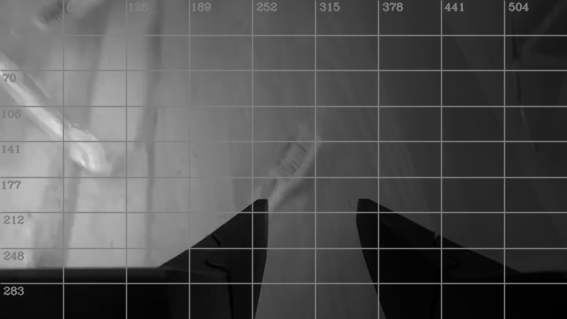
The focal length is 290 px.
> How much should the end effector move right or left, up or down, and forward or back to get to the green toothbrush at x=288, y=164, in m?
left: 0.009, then up: 0.004, then forward: 0.039
